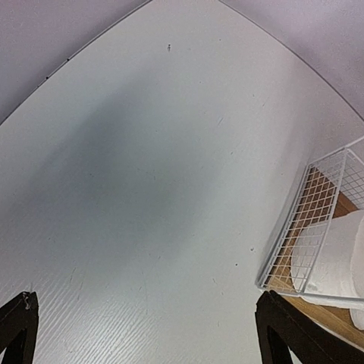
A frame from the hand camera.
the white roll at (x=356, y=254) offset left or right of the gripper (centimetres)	20 to the right
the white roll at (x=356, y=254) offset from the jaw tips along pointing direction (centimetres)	7
